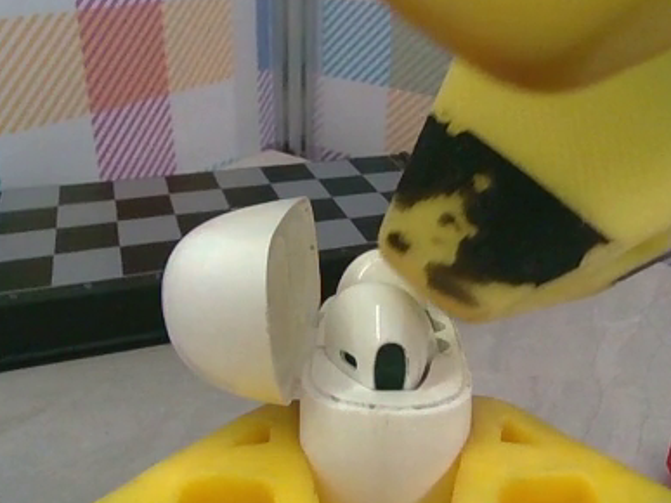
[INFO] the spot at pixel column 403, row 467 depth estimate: 7.2 centimetres
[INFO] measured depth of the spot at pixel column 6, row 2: 50.9 centimetres
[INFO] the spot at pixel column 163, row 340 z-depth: 43.0 centimetres
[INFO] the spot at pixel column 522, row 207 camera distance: 7.8 centimetres
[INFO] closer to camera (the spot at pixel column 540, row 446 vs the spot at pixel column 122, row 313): the spot at pixel column 540, row 446
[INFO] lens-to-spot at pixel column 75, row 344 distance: 41.8 centimetres
